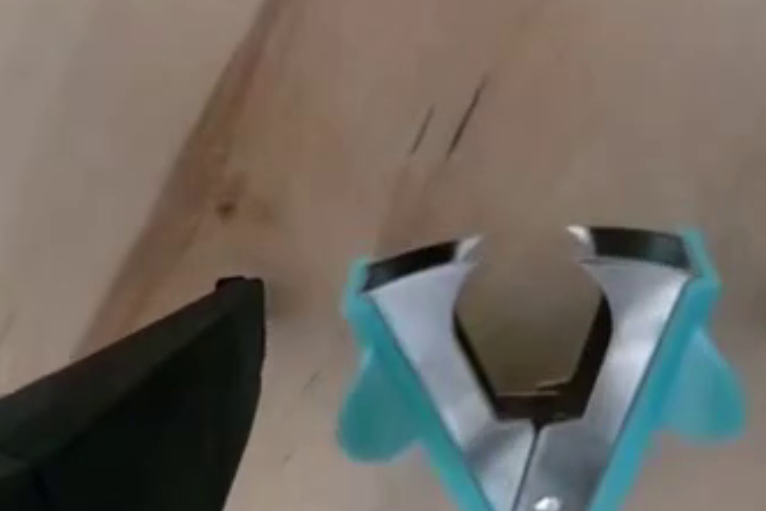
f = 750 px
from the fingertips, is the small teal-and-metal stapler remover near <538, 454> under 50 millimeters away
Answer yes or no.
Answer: Yes.
